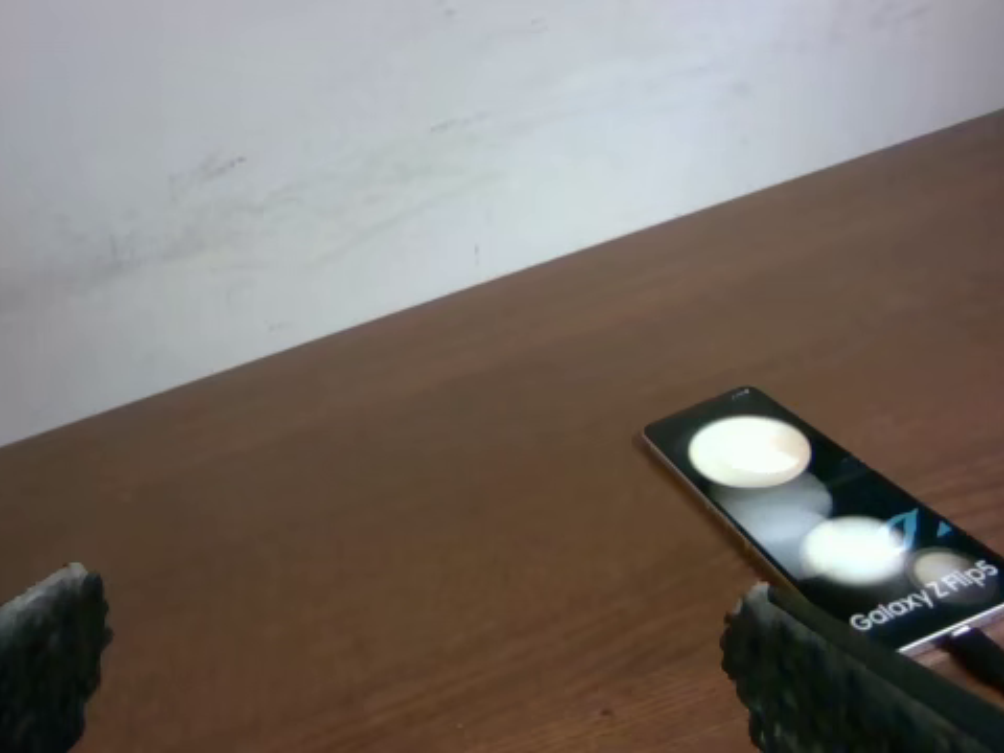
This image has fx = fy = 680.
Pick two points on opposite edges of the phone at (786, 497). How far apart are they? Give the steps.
Actual size ~ 16.8 cm
Opposite edges: (669, 416), (972, 625)
Size in the image = sqrt((972 - 669)**2 + (625 - 416)**2) = 368 px
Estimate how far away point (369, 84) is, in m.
0.543
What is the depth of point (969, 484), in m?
0.295
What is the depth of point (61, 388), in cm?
61.2
